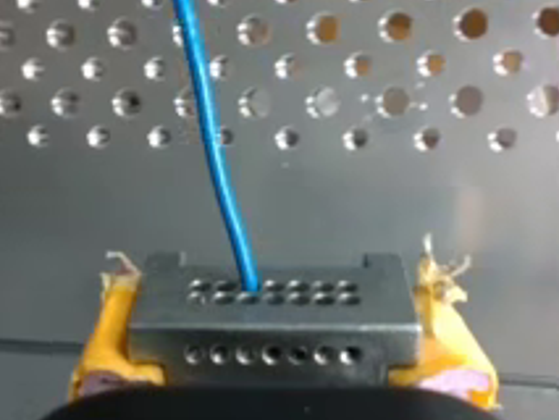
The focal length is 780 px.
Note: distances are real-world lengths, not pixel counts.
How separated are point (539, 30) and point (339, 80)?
0.178ft

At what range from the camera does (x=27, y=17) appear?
0.797 feet

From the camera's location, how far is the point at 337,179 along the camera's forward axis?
0.230m

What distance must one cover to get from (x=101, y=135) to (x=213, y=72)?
4.1 centimetres

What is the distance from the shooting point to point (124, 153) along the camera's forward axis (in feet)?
0.798

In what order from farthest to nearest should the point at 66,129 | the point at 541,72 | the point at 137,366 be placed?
1. the point at 66,129
2. the point at 541,72
3. the point at 137,366

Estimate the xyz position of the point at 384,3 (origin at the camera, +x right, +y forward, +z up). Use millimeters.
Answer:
(29, 220, 56)

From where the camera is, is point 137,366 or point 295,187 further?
point 295,187

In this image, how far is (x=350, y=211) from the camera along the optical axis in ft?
0.756

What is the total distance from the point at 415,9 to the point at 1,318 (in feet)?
0.542

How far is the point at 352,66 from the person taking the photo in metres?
0.226

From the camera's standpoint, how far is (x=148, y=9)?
0.235 metres

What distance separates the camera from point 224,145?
0.776 feet

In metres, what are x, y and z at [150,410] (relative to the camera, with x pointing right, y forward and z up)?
(-0.014, 0.083, -0.021)

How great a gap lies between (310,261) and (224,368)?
0.395 ft

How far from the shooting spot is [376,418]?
0.268ft

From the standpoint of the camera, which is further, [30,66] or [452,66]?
[30,66]

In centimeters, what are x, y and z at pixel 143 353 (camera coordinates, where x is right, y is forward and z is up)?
(-2.0, 11.6, -2.1)

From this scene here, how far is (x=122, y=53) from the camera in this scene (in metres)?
0.238

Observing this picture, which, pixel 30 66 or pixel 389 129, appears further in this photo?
pixel 30 66

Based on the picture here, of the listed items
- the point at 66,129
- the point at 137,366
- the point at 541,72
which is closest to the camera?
the point at 137,366

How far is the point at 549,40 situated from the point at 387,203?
6.1cm

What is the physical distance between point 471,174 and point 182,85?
8.8 cm
